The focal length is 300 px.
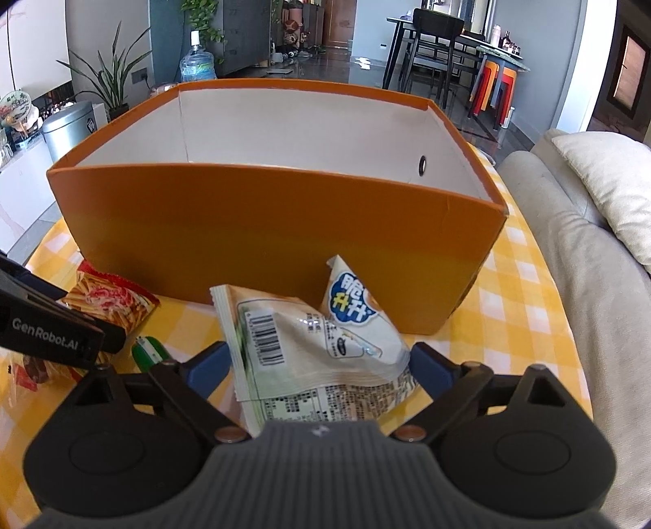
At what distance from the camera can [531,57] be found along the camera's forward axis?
155.9 cm

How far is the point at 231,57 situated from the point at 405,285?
2.786 metres

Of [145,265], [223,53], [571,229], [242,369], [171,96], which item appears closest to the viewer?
[242,369]

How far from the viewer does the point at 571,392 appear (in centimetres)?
17.4

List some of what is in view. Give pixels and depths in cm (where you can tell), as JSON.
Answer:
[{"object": "white snack bag", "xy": [313, 350], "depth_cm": 12.5}, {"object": "cream pillow", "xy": [610, 183]}]

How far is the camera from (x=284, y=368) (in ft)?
0.409

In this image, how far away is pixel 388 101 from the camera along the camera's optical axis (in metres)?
0.274

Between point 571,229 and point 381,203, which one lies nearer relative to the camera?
point 381,203

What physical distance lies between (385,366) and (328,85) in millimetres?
274

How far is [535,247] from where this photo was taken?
296 millimetres

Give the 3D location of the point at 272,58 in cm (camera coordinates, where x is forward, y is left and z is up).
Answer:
(295.9, 59.8, 259.2)

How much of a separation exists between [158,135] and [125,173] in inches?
7.11

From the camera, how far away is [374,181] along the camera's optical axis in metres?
0.128

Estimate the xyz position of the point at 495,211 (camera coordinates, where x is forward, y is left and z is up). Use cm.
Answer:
(12.9, -8.4, 3.1)

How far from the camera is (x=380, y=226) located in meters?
0.144

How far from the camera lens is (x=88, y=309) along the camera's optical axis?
150mm

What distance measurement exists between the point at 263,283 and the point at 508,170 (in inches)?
27.78
